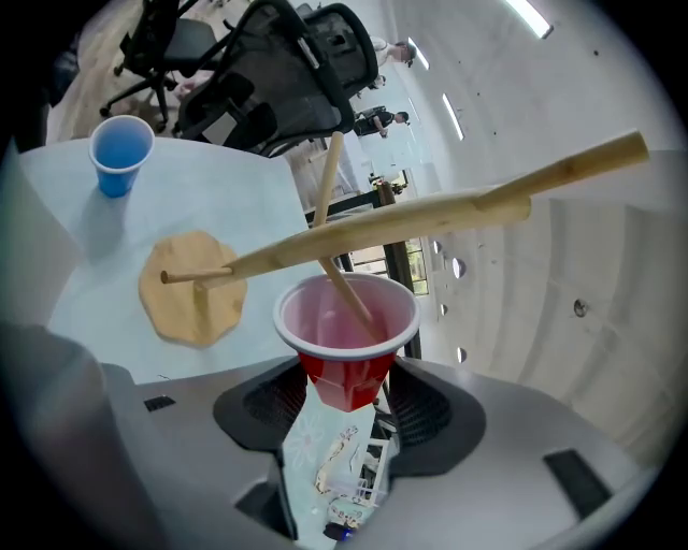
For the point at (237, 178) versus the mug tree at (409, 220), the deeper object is the point at (237, 178).
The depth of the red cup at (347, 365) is 2.5 inches.
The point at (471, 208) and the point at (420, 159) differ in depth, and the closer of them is the point at (471, 208).
